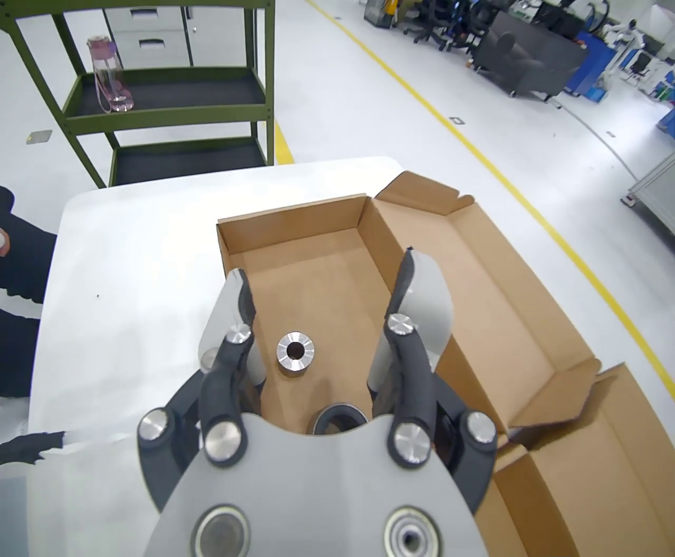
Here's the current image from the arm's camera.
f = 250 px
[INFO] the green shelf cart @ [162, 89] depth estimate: 88.9 cm
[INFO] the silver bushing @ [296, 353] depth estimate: 27.8 cm
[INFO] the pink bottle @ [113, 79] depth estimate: 74.5 cm
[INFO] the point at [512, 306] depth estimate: 38.0 cm
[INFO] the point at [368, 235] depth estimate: 37.9 cm
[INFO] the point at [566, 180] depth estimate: 171.1 cm
